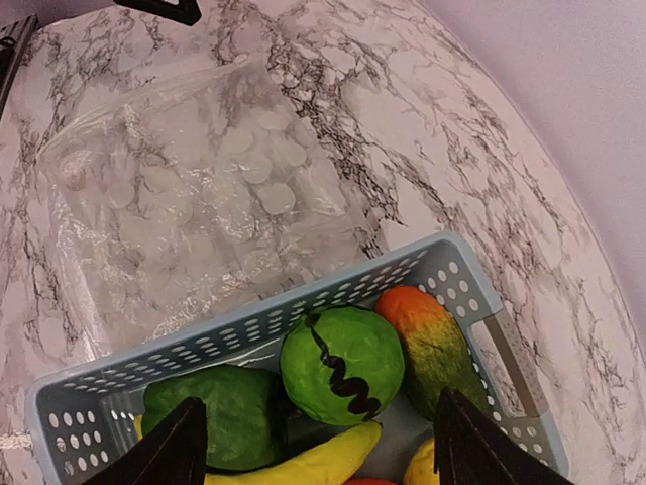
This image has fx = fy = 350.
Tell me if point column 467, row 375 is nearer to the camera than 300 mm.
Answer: Yes
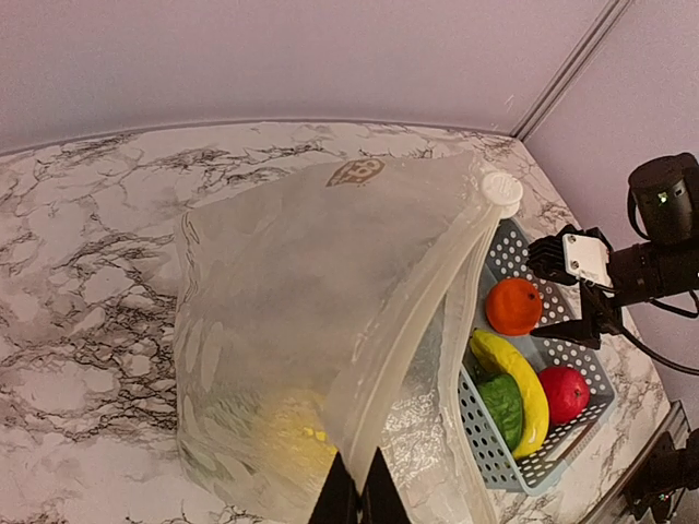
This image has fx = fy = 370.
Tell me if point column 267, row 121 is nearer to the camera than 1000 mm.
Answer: Yes
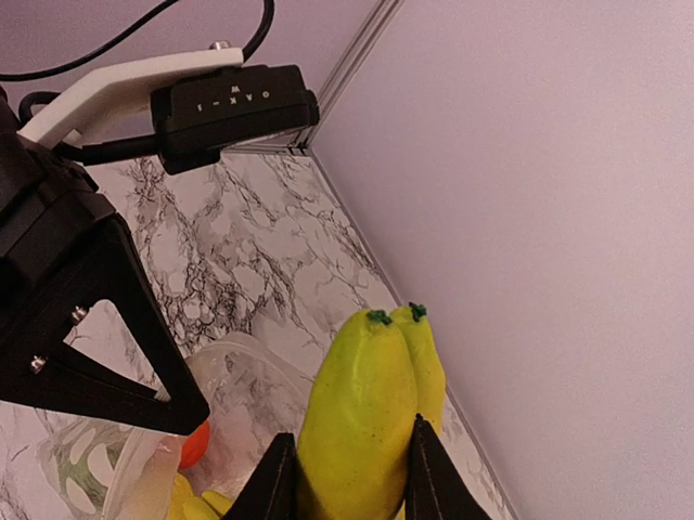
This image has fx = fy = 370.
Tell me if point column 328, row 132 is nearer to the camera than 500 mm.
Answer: No
